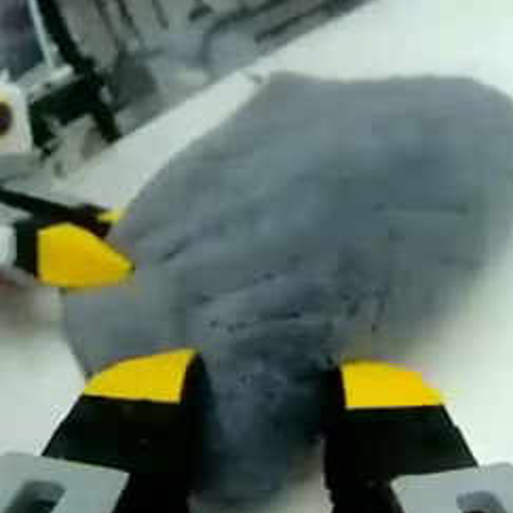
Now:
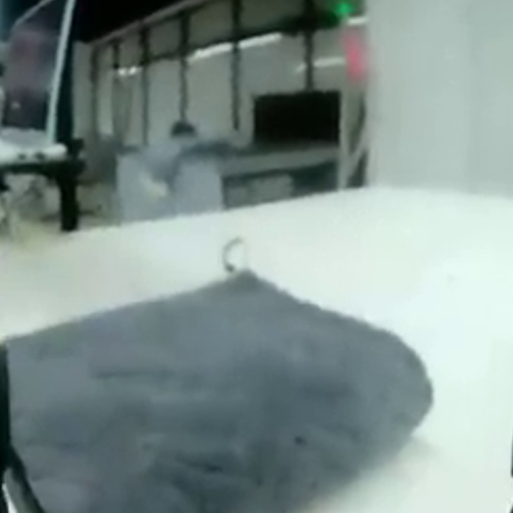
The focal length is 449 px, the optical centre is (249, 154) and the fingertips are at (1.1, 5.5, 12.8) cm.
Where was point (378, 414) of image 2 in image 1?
[483, 172]
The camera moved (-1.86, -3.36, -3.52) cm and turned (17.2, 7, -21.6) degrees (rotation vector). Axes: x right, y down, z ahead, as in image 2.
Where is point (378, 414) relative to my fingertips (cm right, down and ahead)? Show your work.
Match in image 1: (483, 172)
Lens distortion: too large to triangulate
Depth ≈ 17.3 cm
Right of the camera ≈ 5.9 cm
Down from the camera ≈ 11.8 cm
Offset = (right, down, depth) - fingertips = (5.9, 11.8, 17.3) - (1.1, 5.5, 12.8) = (4.8, 6.3, 4.5) cm
Is that point where the fingertips would close? no
